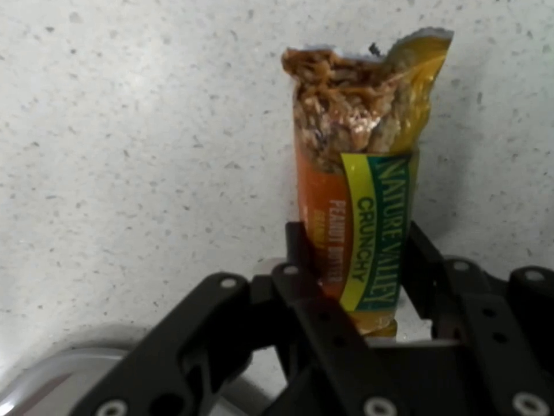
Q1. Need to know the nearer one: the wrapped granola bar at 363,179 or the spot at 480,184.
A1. wrapped granola bar at 363,179

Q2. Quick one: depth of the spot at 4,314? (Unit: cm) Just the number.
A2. 20.9

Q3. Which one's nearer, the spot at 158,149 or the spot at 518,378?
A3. spot at 518,378

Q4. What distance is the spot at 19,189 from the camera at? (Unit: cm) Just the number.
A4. 17.4

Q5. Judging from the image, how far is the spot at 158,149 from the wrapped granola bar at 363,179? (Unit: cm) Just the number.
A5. 8.1

